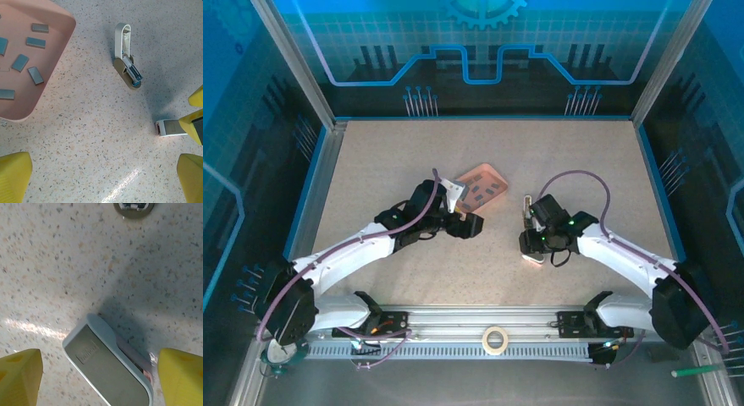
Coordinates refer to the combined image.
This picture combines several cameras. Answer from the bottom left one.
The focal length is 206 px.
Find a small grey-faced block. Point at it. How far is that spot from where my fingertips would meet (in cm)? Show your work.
Where the fingertips would meet: pixel (99, 358), depth ≈ 9.3 cm
Small grey-faced block: pixel (106, 364), depth ≈ 12.2 cm
Ahead = object depth - fingertip depth = 12.2 - 9.3 = 2.9 cm
Right of the fingertips ≈ 0.5 cm
Down from the fingertips ≈ 1.4 cm
Total distance = √(ahead² + right² + down²) = √(2.9² + 0.5² + 1.4²) = 3.3 cm
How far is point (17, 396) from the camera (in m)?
0.068
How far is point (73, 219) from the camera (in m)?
0.148
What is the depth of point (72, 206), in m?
0.147
